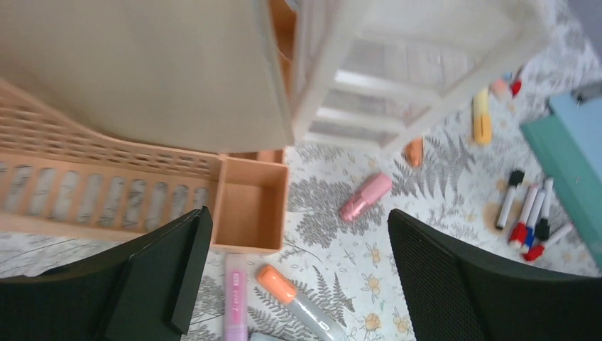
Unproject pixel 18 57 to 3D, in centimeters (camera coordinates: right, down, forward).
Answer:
(-19.0, -7.8, 20.3)

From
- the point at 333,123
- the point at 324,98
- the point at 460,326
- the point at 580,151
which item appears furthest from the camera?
the point at 580,151

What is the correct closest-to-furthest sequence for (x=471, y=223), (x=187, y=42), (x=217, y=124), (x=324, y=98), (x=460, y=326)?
(x=460, y=326) < (x=187, y=42) < (x=217, y=124) < (x=324, y=98) < (x=471, y=223)

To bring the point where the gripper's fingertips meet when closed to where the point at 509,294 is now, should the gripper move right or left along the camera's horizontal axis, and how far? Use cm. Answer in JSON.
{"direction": "right", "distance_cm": 4.4}

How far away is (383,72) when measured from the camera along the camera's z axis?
27.4cm

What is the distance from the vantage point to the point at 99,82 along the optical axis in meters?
0.227

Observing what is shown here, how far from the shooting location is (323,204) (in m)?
0.391

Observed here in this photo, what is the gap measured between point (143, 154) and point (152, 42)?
14.2 centimetres

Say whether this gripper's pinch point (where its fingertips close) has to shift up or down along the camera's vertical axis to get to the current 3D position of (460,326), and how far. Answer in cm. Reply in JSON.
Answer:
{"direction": "down", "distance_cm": 2.2}

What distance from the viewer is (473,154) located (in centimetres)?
46.3

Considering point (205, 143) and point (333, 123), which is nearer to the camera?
point (205, 143)

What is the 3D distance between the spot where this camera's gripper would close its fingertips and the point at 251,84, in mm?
113

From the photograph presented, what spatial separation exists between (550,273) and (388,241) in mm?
334

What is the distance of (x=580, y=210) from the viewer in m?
0.456

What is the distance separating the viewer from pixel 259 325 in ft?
1.097

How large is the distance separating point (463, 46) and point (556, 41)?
0.532m

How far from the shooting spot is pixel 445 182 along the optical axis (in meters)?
0.437

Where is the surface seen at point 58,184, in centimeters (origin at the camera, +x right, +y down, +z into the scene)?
(-27.0, 1.2, 33.4)

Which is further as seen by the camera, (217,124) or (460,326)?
(217,124)

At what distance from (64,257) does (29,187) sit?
0.087 metres

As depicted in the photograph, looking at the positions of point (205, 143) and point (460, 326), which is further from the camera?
point (205, 143)

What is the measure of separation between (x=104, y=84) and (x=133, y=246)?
0.191 metres

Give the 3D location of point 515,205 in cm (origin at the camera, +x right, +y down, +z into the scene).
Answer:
(31.9, 4.8, 45.2)

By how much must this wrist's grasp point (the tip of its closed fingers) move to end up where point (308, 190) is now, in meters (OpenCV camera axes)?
(0.010, 0.003, 0.243)

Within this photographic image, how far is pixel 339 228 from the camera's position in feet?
1.266

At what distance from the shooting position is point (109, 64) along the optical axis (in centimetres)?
21.4

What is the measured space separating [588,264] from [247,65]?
21.95 inches
